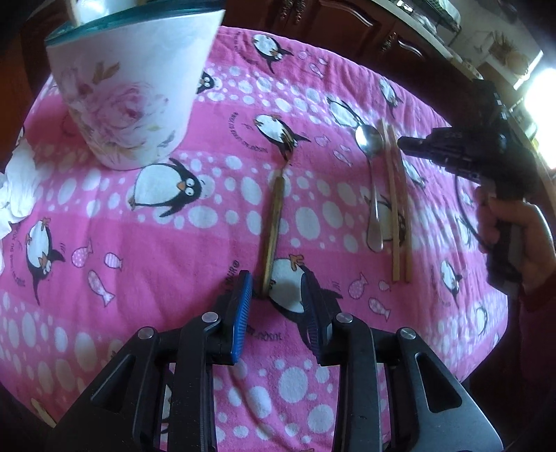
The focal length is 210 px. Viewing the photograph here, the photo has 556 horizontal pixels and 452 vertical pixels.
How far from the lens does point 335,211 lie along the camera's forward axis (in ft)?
0.540

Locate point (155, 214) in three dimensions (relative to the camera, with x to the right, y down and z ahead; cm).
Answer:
(-7.6, -0.8, 12.1)

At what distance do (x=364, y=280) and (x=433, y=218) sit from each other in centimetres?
14.9

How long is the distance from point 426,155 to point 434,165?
116mm

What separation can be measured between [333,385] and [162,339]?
106mm

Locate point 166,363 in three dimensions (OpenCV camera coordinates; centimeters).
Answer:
(-4.3, 5.4, 6.4)

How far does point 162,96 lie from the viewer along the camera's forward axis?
0.298 ft

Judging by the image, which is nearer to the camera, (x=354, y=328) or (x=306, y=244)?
(x=354, y=328)

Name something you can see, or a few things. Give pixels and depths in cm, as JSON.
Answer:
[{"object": "white flowered cup", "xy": [132, 90], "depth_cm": 7.3}]

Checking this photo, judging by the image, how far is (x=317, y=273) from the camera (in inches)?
5.43

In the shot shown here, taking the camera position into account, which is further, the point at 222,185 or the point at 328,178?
the point at 328,178

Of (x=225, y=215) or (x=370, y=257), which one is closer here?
(x=225, y=215)

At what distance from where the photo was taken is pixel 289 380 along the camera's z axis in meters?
0.102

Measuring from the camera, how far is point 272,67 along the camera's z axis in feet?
0.678

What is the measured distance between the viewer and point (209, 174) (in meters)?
0.145

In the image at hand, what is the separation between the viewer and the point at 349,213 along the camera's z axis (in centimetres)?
16.8

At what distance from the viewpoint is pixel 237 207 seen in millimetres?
141

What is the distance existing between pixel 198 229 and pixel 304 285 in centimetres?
7.1
